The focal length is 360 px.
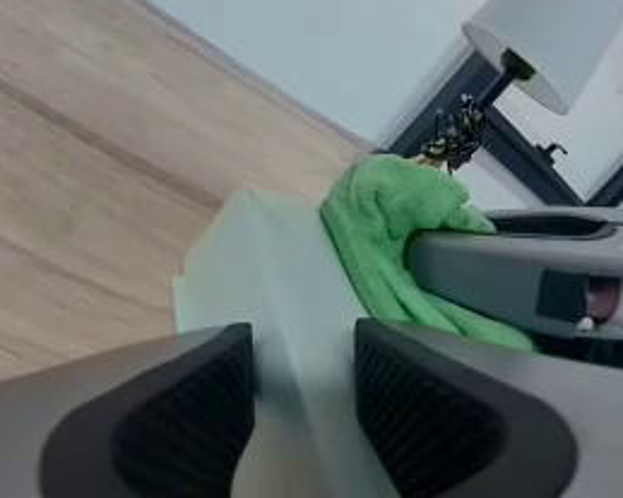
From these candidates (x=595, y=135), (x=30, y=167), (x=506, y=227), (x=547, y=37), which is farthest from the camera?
(x=595, y=135)

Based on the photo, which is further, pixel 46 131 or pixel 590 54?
pixel 590 54

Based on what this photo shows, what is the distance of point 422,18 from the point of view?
723 mm

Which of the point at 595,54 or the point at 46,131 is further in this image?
the point at 595,54

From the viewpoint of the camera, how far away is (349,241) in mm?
151

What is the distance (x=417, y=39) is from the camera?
2.498 feet

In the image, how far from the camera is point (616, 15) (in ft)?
0.851

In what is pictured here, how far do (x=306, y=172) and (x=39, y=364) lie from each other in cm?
26.7

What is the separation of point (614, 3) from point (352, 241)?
0.386m

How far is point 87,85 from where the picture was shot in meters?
0.197

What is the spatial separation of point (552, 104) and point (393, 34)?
0.535m

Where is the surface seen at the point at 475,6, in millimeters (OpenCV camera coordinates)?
(415, -573, 713)

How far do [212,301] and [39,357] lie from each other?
0.067 metres

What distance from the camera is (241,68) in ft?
1.333

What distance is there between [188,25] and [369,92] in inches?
18.58

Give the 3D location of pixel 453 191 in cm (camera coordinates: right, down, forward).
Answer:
(6.5, -2.4, 15.8)

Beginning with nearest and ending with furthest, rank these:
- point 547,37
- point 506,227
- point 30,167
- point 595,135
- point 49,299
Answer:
point 49,299 < point 30,167 < point 506,227 < point 547,37 < point 595,135

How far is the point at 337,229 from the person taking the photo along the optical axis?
154mm

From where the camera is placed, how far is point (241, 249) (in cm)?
14.1

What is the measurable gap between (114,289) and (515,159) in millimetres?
1135

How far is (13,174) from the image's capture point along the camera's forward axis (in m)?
0.131

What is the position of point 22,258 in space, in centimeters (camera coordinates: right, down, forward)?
(-10.8, 0.9, 11.8)

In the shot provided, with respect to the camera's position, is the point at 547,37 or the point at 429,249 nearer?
the point at 429,249
